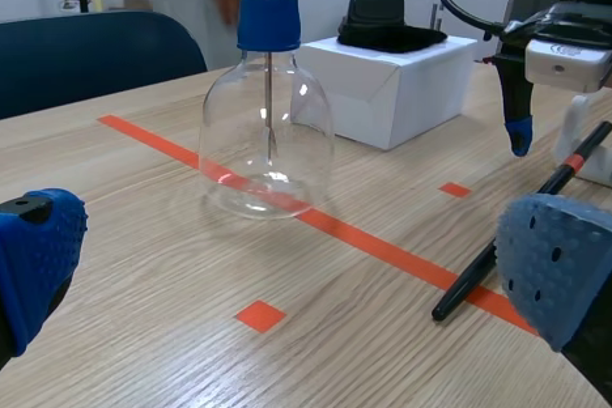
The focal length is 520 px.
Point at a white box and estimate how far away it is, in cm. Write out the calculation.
Location: (389, 98)
Edge pixels: (386, 52), (387, 147)
Apparent size = sqrt((387 - 386)**2 + (147 - 52)**2) = 95 px
Actual size ~ 8.1 cm
Distance from the camera = focal length * actual size / apparent size = 520 * 8.1 / 95 = 44.3 cm
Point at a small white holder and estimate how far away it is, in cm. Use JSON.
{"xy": [598, 168], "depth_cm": 40.6}
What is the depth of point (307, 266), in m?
0.31
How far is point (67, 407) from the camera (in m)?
0.21
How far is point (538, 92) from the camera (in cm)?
62.5
